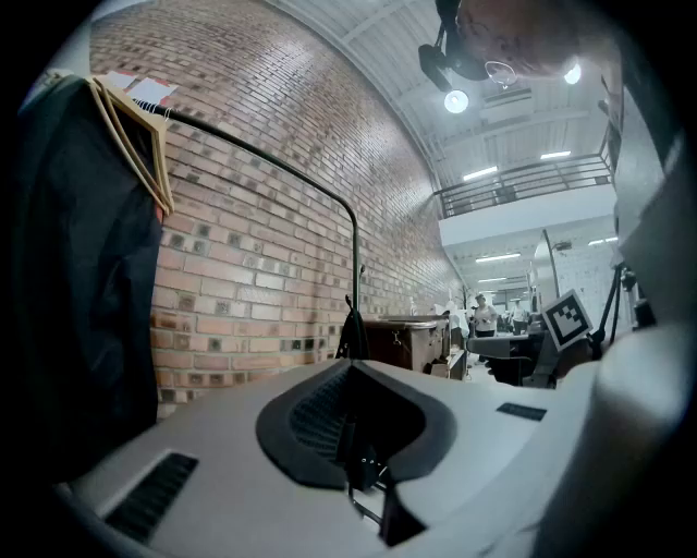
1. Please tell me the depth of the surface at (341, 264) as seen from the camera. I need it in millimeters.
927 mm.
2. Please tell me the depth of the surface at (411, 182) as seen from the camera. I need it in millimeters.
2314 mm.
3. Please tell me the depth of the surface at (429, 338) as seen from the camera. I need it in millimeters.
662 mm.
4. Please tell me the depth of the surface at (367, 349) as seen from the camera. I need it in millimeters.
559 mm.
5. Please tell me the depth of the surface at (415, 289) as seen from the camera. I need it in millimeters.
1763 mm.
